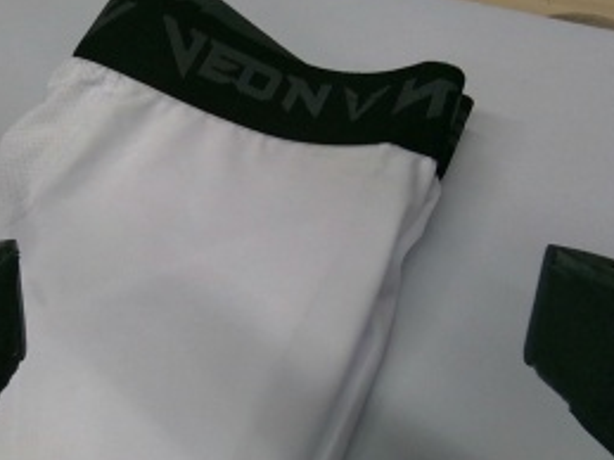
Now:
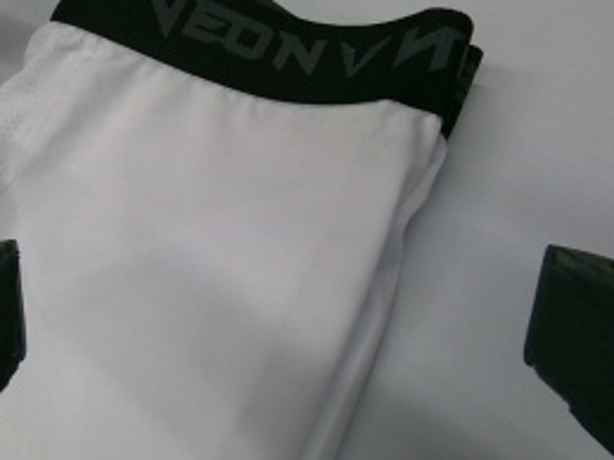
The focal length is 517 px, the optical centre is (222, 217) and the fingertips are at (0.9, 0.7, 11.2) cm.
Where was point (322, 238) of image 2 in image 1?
[326, 268]
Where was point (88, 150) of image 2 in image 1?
[106, 179]
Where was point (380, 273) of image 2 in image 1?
[380, 301]
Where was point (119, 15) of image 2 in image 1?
[140, 55]
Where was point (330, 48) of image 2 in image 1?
[335, 93]
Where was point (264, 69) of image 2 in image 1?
[274, 110]
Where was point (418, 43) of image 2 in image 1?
[416, 93]
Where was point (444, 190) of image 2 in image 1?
[439, 228]
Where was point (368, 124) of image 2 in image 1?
[370, 164]
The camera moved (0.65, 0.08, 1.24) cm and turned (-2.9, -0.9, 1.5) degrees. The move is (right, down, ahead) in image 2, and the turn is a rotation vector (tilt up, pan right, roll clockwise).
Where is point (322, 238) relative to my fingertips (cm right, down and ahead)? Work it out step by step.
Match in image 1: (326, 268)
Lens distortion: small
Without the rotation = (326, 268) rotated by (2.9, 0.9, -1.5) degrees = (335, 239)
Shift in x = 335 - 322 = 13 px
Pixels from centre = 335 - 222 = 113 px
Depth = (focal length × move right - pixels from centre × move ahead) / shift = (517 × 0.65 - 113 × 1.24) / 13 = (336.05 - 140.12) / 13 = 195.93 / 13 = 15.1 cm
Right of the camera = (x - centre x) × depth / focal length = (322 - 222) × 15.1 / 517 = 2.9 cm
Down from the camera = (y - centre y) × depth / focal length = (238 - 217) × 15.1 / 517 = 0.6 cm
From the fingertips = (right, down, depth) - fingertips = (2.9, 0.6, 15.1) - (0.9, 0.7, 11.2) = (2.0, -0.1, 3.9) cm
Is that point where the fingertips would close? no
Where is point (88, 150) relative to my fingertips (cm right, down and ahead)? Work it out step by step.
Match in image 1: (106, 179)
Lens distortion: small
Without the rotation = (106, 179) rotated by (2.9, 0.9, -1.5) degrees = (113, 156)
Shift in x = 113 - 88 = 25 px
Pixels from centre = 113 - 222 = -109 px
Depth = (focal length × move right - pixels from centre × move ahead) / shift = (517 × 0.65 - (-109) × 1.24) / 25 = (336.05 - (-135.16)) / 25 = 471.21 / 25 = 18.8 cm
Right of the camera = (x - centre x) × depth / focal length = (88 - 222) × 18.8 / 517 = -4.9 cm
Down from the camera = (y - centre y) × depth / focal length = (150 - 217) × 18.8 / 517 = -2.4 cm
From the fingertips = (right, down, depth) - fingertips = (-4.9, -2.4, 18.8) - (0.9, 0.7, 11.2) = (-5.8, -3.1, 7.6) cm
Is that point where the fingertips would close? no
